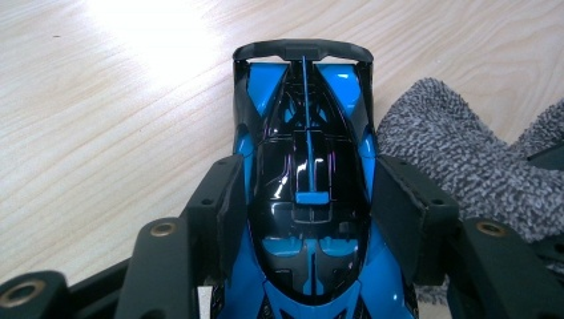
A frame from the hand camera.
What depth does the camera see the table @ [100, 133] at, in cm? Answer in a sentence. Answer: The distance from the camera to the table @ [100, 133] is 15.4 cm.
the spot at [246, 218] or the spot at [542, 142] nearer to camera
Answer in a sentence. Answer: Comparing the spot at [246, 218] and the spot at [542, 142], the smaller distance from the camera belongs to the spot at [246, 218].
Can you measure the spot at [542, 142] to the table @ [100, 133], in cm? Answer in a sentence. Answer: From the spot at [542, 142] to the table @ [100, 133] it is 20.8 cm.
